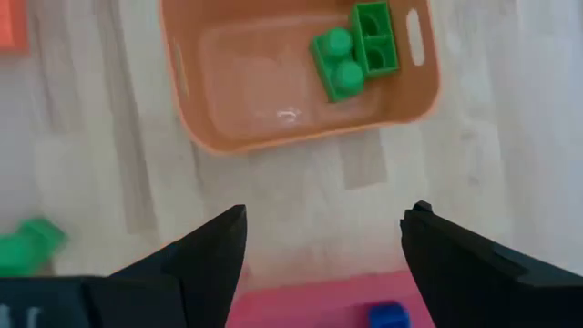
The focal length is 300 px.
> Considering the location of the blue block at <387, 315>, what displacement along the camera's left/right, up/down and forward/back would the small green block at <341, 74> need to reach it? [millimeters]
Right: 44 millimetres, down: 217 millimetres and forward: 10 millimetres
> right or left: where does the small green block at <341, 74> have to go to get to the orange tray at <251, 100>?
Left
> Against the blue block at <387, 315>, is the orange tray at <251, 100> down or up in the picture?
Up
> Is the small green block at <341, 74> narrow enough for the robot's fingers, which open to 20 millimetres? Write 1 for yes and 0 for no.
0
